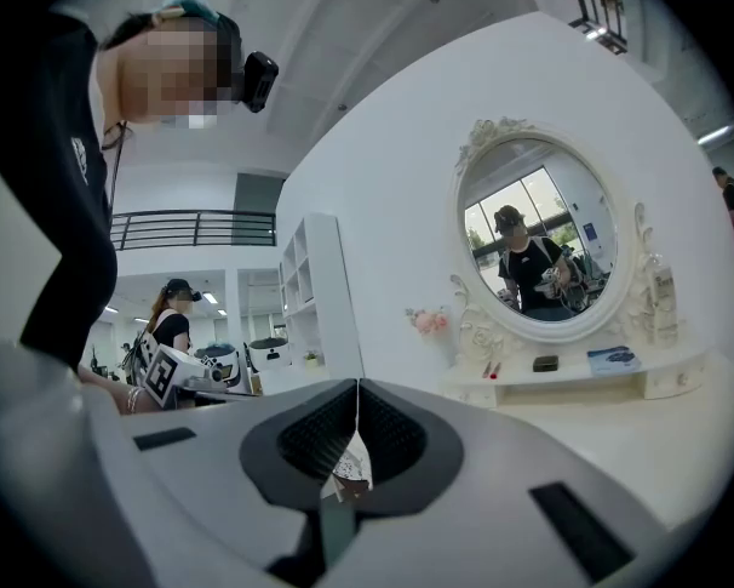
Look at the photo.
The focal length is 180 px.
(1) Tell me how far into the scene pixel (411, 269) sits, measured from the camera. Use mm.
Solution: 791 mm.
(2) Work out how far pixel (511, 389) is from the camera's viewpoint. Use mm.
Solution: 404 mm.
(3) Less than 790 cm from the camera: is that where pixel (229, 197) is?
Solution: Yep.
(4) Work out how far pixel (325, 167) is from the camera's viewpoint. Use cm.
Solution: 147.7 cm.
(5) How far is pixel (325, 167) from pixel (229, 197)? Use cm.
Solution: 340.6 cm.
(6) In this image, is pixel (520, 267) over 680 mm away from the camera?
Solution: Nope.
